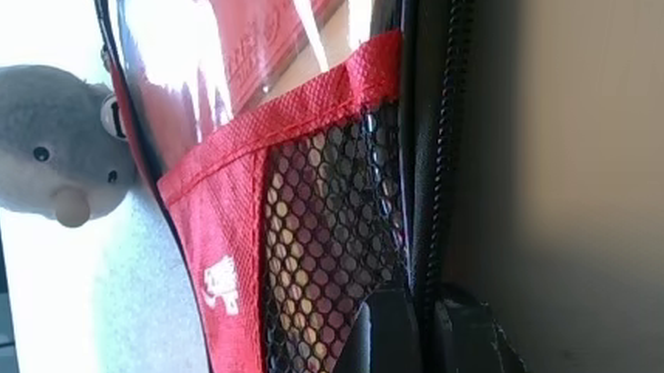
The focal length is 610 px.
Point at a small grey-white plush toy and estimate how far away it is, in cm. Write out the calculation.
Location: (36, 144)
Opposite edges: (20, 210), (58, 70)
Size in pixels = sqrt((58 - 20)**2 + (210 - 70)**2) = 145 px
Real size ~ 6.7 cm
Distance from the camera = focal length * real size / size in pixels = 610 * 6.7 / 145 = 28.2 cm
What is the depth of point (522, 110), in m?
0.12
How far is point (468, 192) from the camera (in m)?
0.13
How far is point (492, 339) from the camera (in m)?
0.10
